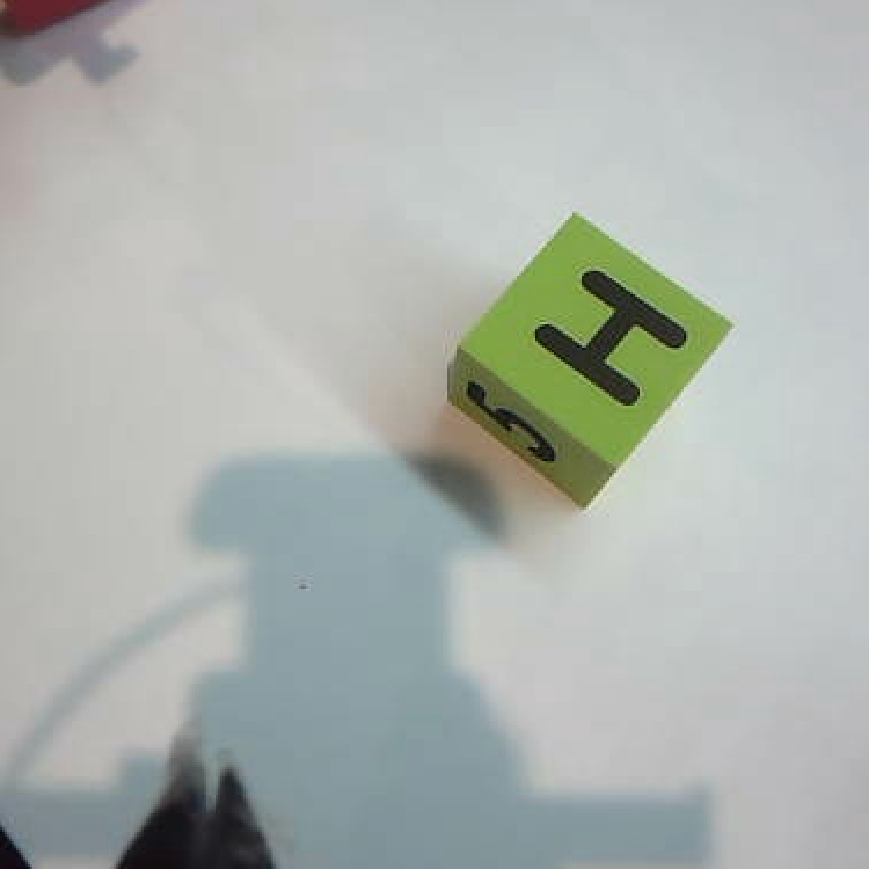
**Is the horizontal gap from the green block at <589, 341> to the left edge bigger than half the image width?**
yes

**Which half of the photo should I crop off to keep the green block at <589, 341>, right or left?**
left

